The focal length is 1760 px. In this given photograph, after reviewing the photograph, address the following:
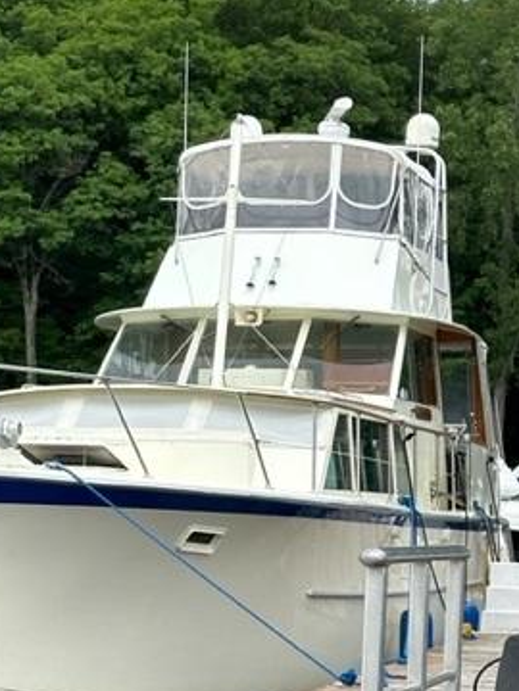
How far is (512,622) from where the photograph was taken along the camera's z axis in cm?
1716

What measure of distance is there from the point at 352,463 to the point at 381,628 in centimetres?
1040

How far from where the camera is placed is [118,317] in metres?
18.8

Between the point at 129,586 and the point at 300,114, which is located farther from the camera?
the point at 300,114

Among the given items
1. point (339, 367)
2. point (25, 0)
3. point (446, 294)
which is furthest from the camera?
point (25, 0)

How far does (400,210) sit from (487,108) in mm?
32933

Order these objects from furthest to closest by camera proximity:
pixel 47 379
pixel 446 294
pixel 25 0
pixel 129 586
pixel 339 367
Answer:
pixel 25 0, pixel 47 379, pixel 446 294, pixel 339 367, pixel 129 586

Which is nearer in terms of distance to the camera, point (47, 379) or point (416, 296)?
point (416, 296)

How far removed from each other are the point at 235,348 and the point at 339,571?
11.3 ft

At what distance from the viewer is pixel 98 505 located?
13329 millimetres

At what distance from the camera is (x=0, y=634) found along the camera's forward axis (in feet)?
44.6

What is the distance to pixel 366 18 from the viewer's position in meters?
56.0

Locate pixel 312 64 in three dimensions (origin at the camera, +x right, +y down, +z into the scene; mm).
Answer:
(1559, -8314, 52052)

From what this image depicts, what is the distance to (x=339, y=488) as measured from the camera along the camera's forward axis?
50.6ft

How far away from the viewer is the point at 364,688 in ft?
17.1

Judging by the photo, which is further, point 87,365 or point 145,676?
point 87,365

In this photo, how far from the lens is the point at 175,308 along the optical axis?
58.7 ft

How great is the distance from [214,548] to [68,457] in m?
1.72

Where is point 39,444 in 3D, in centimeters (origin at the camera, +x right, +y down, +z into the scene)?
(-186, 84, 1480)

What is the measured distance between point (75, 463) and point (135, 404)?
100cm

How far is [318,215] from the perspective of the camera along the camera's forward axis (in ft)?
61.8

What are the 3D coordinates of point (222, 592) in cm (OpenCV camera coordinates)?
(-30, 197, 1408)

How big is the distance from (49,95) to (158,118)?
315 centimetres
